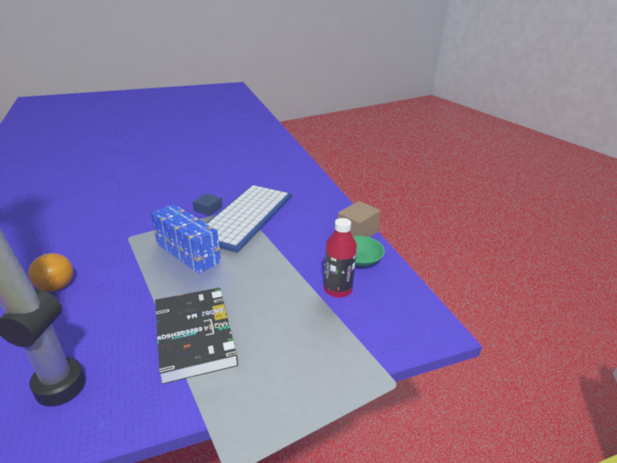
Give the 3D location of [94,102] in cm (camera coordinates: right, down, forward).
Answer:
(-96.2, -58.1, 195.7)

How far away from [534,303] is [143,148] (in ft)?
5.601

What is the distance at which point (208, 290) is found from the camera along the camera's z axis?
861 millimetres

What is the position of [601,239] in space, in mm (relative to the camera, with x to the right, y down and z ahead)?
(1565, 43, 2322)

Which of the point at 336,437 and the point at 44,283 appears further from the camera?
the point at 336,437

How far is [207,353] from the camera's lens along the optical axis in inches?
28.69

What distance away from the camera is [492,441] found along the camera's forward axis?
134.6cm

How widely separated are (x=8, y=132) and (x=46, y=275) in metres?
1.089

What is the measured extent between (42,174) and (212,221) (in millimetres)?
644

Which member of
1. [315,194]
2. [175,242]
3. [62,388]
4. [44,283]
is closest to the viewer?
[62,388]

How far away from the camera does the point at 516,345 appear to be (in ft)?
5.514

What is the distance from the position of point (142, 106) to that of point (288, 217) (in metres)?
1.139

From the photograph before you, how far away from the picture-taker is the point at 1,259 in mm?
547

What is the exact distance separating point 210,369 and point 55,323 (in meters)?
0.327

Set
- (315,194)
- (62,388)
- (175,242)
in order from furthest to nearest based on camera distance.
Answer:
(315,194) > (175,242) > (62,388)

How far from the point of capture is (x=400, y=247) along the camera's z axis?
222.1 cm

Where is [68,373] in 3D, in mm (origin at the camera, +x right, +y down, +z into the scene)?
(-374, 220, 678)

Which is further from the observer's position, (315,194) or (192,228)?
(315,194)

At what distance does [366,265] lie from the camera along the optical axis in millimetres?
950

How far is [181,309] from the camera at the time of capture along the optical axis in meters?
0.816

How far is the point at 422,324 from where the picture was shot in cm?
83.4

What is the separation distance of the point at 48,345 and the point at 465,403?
129.1 centimetres

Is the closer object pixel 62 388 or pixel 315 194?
pixel 62 388
